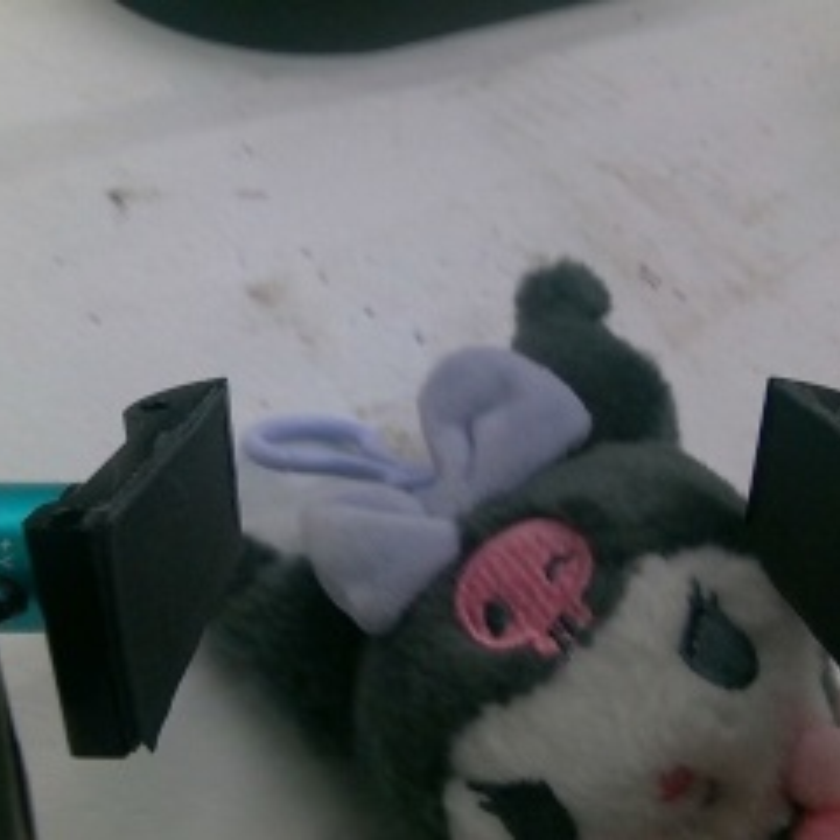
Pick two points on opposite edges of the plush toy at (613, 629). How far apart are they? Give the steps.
True size ≈ 5.8 cm
Endpoints: (371, 789), (745, 542)
Apparent size = √((745 - 371)² + (789 - 542)²) = 448 px
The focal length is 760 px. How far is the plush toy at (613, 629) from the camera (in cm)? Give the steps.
Depth = focal length · true size / apparent size = 760 · 5.8 / 448 = 9.8 cm
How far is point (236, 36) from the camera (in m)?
0.25
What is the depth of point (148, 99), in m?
0.23
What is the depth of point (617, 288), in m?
0.21
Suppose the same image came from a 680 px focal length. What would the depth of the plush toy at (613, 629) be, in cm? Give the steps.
Depth = focal length · true size / apparent size = 680 · 5.8 / 448 = 8.8 cm
